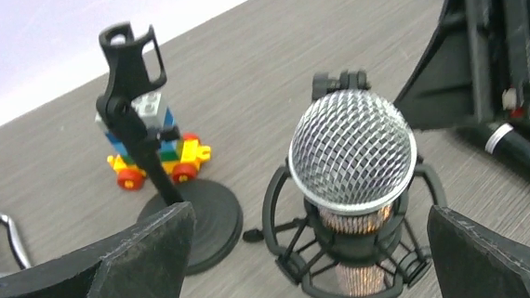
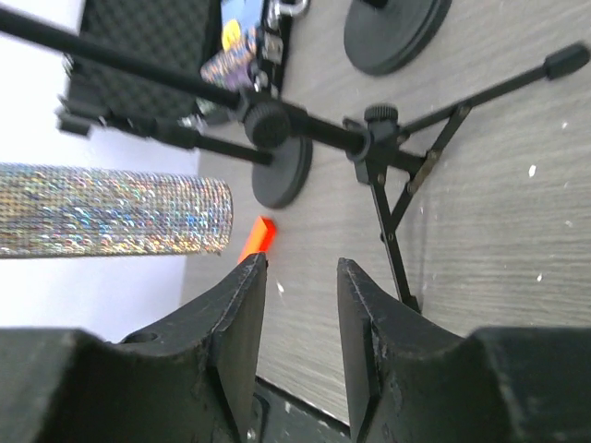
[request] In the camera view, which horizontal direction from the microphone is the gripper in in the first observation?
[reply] Left
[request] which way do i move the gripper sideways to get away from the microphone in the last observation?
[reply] Right
